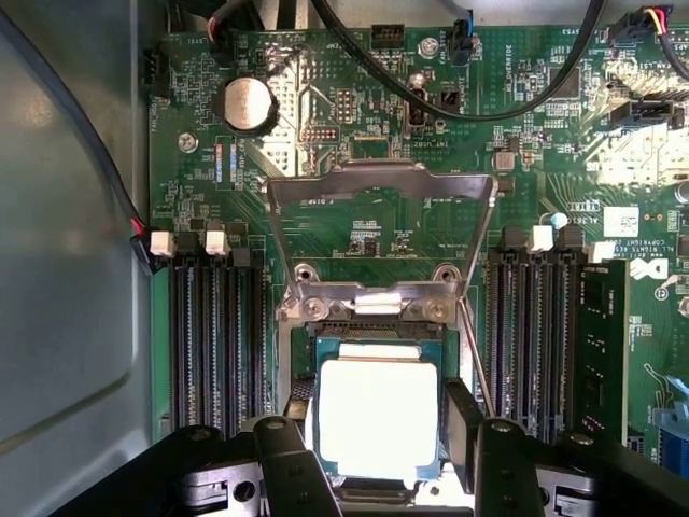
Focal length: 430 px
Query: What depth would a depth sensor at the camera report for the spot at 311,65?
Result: Around 16.6 cm
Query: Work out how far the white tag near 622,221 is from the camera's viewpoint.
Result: Around 16.2 cm
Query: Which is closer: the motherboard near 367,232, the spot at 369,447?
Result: The spot at 369,447
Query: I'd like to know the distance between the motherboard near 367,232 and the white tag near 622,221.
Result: Around 9.8 cm
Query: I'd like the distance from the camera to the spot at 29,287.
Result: Around 11.2 cm
